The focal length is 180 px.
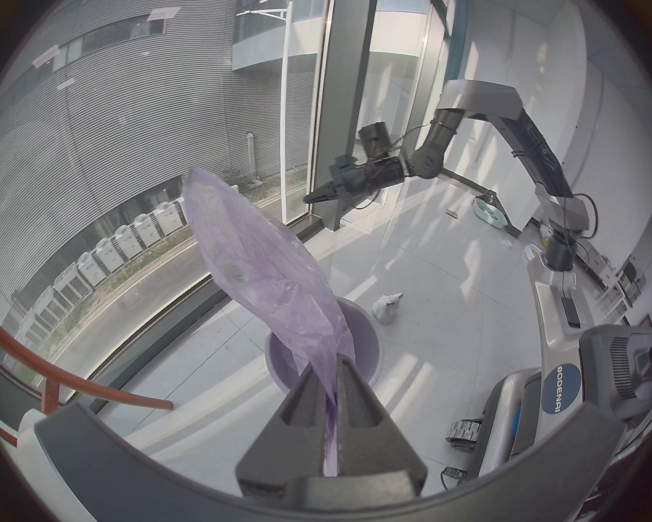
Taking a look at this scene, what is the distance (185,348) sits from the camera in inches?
18.33

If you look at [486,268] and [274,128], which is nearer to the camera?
[274,128]

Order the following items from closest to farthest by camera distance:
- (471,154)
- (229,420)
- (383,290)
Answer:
(229,420) → (383,290) → (471,154)

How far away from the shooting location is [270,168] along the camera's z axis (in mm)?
612

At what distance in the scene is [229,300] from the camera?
615 millimetres

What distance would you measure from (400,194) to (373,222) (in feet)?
2.010

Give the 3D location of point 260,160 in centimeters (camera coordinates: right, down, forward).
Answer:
(-22.0, -34.3, 56.0)

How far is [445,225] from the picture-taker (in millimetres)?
1203

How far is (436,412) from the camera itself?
0.409 meters

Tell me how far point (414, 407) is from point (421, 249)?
77.7 cm

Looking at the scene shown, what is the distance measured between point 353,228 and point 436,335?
2.209ft

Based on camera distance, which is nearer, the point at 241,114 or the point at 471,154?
the point at 241,114

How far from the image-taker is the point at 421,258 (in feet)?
2.943

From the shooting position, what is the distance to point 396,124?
1.390 meters

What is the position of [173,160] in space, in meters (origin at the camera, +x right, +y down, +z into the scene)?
(-0.373, -0.247, 0.335)

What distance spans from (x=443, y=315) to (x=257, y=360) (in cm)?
71.4

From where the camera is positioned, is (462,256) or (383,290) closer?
(383,290)

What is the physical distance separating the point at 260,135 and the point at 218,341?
0.673 meters

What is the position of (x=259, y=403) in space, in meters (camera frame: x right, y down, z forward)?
(-0.179, 0.385, 0.404)

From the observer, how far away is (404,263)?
85.3 centimetres

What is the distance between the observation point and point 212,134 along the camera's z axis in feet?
1.254

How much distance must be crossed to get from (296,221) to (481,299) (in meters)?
1.013

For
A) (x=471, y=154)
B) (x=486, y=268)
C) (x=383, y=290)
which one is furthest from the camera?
(x=471, y=154)
